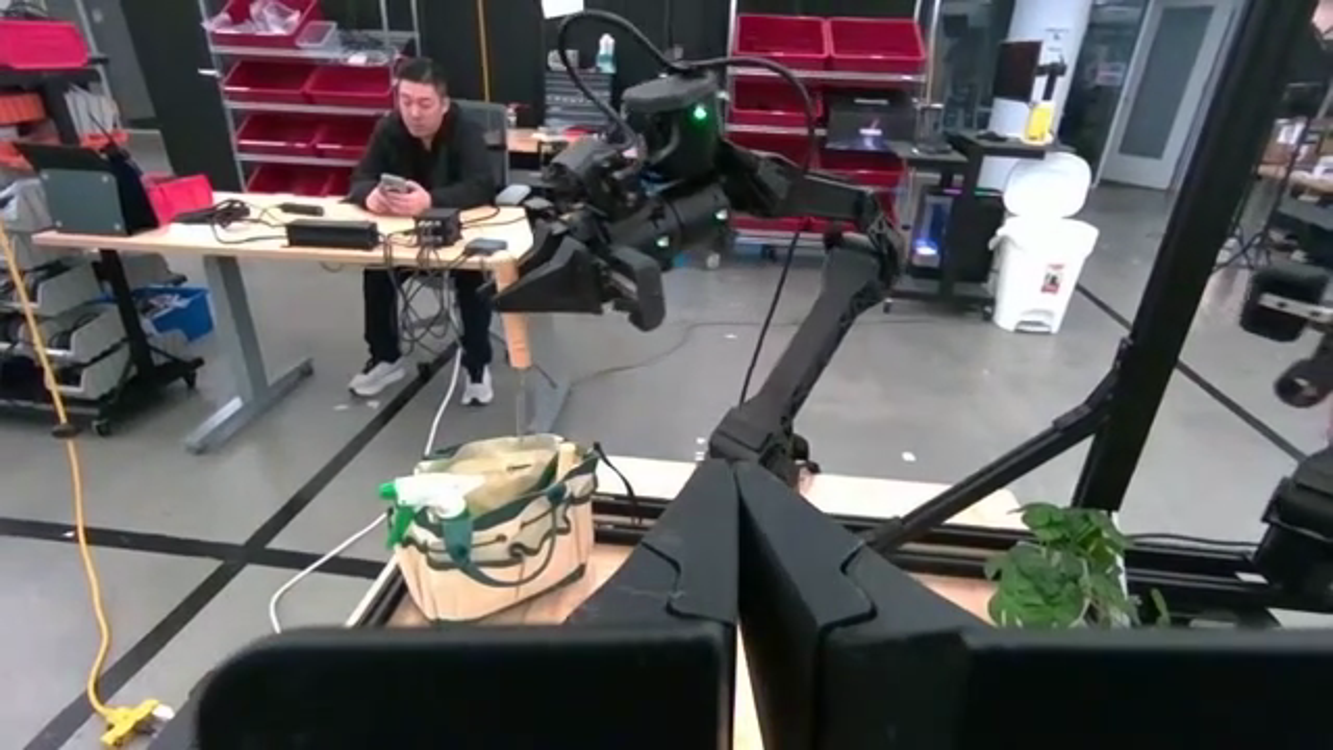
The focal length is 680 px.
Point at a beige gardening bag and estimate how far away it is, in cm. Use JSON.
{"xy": [484, 563], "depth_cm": 62.6}
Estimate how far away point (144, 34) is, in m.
4.495
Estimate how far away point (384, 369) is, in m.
2.924
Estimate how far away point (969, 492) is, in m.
0.721
